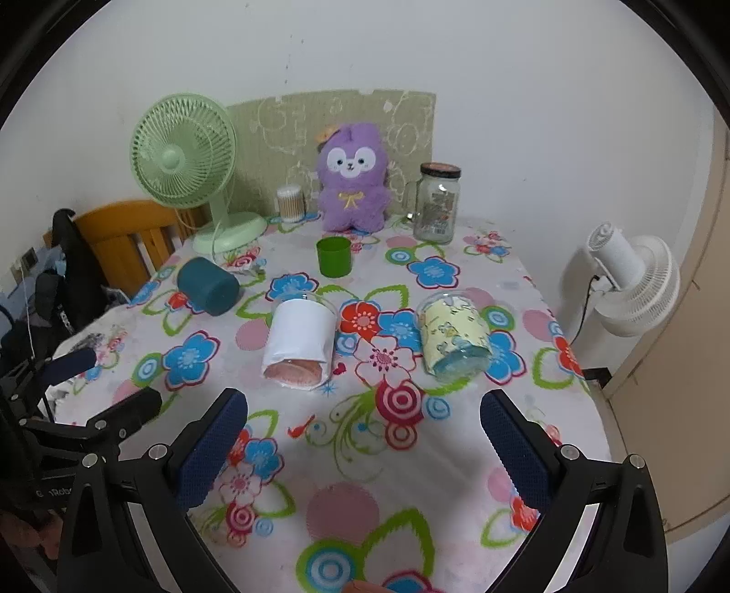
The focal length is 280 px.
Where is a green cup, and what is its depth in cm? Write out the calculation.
Pixel: (333, 250)
Opposite edges: (318, 257), (350, 256)
Span in pixels = sqrt((350 - 318)**2 + (257 - 256)**2) = 32 px
True span ~ 4.8 cm
Depth = focal length * true span / span in pixels = 280 * 4.8 / 32 = 42.0 cm
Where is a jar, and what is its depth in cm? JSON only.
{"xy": [437, 190], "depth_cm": 43.6}
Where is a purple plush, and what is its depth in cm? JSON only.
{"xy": [353, 159], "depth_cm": 47.1}
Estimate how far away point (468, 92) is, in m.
0.416
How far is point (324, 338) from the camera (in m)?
0.260
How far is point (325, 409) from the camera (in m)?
0.258
